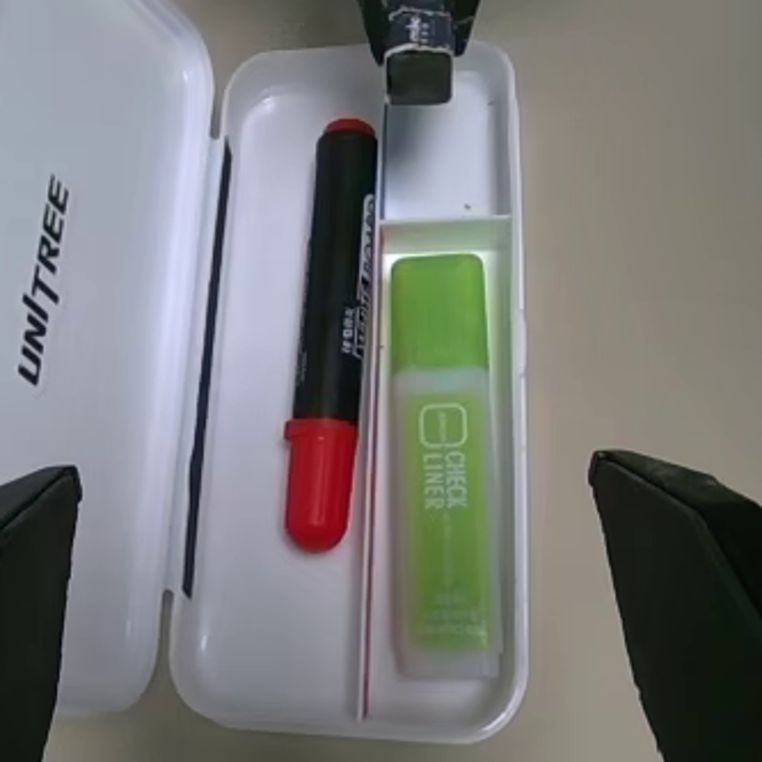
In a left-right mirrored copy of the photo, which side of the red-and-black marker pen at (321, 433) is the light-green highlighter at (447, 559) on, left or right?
left
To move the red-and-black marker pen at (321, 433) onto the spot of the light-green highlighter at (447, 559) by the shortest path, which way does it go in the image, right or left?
right
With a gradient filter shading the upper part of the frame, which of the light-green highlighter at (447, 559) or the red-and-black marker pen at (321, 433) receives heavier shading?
the red-and-black marker pen
